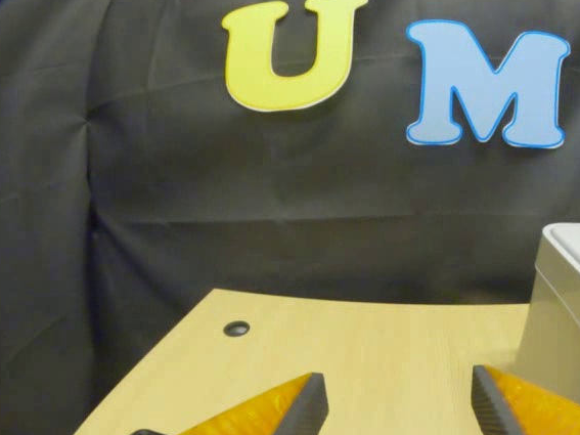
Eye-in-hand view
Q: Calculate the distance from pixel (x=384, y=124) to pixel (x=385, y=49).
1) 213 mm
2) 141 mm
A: 1
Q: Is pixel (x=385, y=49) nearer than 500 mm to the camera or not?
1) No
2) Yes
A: 1
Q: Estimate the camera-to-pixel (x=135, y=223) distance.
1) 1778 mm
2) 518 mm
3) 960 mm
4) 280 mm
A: 3
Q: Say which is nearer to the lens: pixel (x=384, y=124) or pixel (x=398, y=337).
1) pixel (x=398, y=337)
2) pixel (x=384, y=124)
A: 1
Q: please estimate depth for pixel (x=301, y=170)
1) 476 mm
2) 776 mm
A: 2
